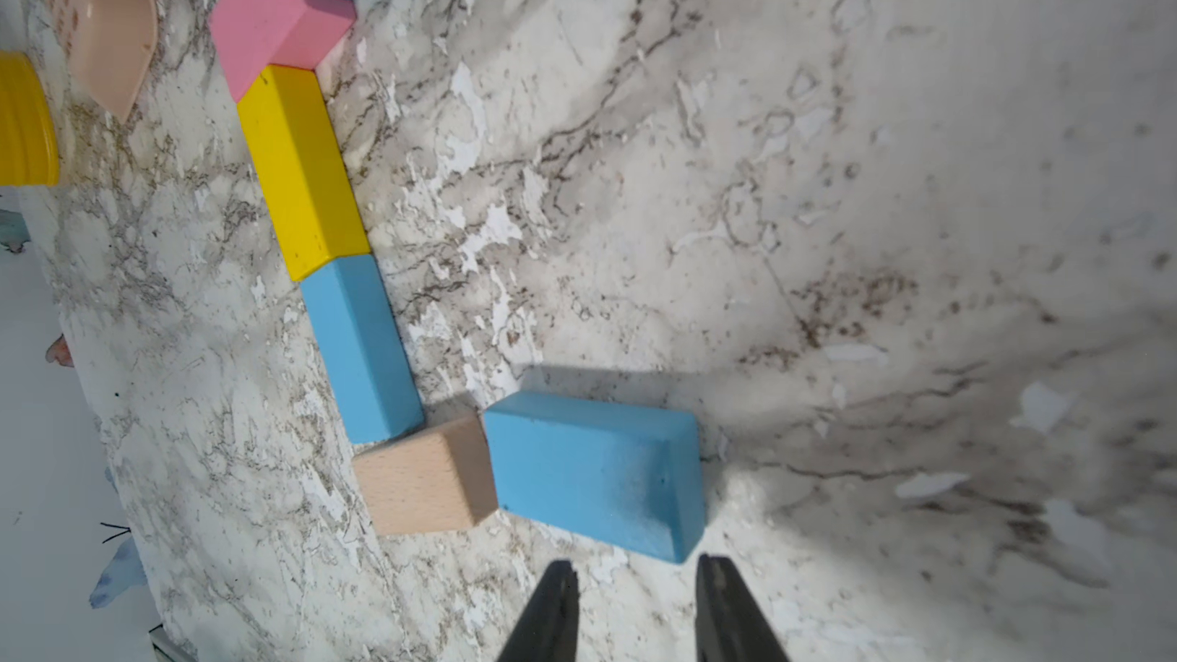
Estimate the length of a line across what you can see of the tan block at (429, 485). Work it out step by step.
Actual size ≈ 3.0 cm
Edges: (413, 435), (445, 530)
Size in the image = √((445 - 413)² + (530 - 435)²) = 100 px
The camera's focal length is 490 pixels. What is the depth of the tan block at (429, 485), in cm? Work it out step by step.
Depth = focal length · actual size / size in the image = 490 · 3.0 / 100 = 14.7 cm
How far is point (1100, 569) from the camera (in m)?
0.079
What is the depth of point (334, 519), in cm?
23.2
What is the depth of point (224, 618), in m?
0.378
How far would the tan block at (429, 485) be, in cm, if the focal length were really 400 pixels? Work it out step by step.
Depth = focal length · actual size / size in the image = 400 · 3.0 / 100 = 12.0 cm
